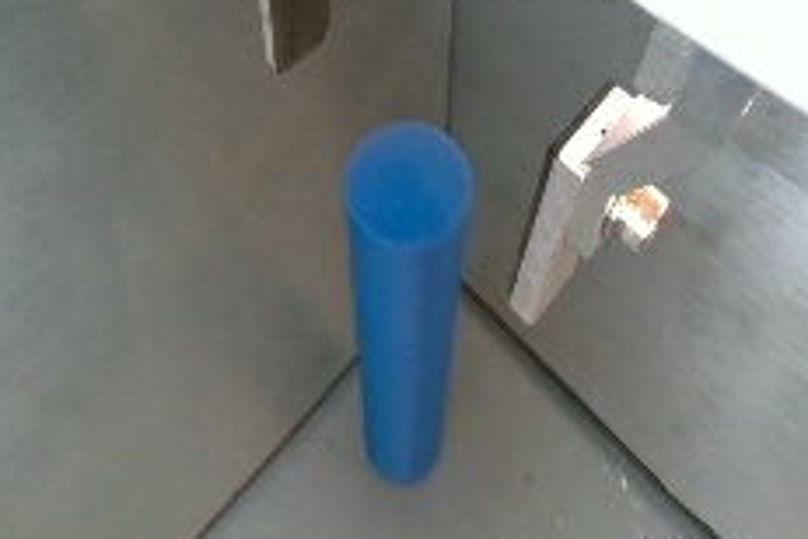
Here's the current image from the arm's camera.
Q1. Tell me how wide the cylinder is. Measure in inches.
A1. 1.4 inches

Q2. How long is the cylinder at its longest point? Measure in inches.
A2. I'd put the cylinder at 5.8 inches.

